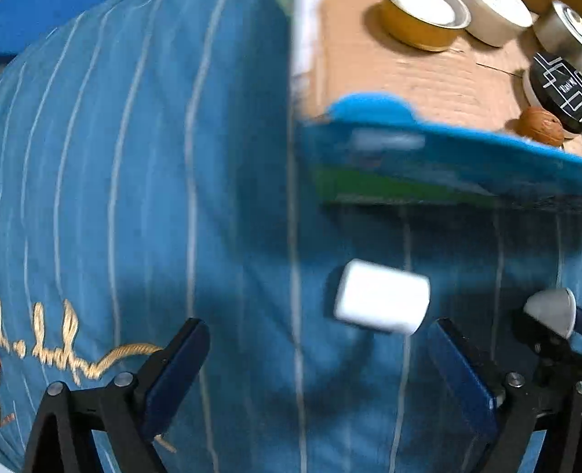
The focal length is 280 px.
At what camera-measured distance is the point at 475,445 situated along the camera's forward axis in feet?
0.44

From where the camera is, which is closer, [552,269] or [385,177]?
[385,177]

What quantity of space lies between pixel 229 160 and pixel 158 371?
12.2cm

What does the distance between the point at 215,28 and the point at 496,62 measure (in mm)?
221

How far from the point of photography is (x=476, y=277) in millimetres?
141

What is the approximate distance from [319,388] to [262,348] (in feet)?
0.14

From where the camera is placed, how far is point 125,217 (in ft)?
0.54

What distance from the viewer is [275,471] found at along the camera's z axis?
0.15 metres

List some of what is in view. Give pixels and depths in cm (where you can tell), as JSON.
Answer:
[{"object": "earbud case", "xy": [550, 306]}, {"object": "blue striped bedcover", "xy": [134, 158], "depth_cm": 16.6}, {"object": "small white cylinder", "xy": [382, 302], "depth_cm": 12.9}, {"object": "gold tin", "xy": [423, 17], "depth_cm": 12.5}, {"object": "open cardboard box", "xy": [452, 149], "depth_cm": 5.2}]

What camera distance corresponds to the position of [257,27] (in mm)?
163

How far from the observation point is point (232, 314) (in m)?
0.15

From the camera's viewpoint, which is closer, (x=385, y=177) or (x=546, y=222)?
(x=385, y=177)

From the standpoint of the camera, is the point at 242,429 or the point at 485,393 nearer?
the point at 485,393

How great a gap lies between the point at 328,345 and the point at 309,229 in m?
0.07

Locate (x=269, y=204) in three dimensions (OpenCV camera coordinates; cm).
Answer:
(-1.2, -1.8, 15.6)

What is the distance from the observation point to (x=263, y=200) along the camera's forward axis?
156mm

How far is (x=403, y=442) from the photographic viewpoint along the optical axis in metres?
0.14

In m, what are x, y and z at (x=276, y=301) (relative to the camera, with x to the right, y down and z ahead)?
(-0.008, 0.036, 0.153)
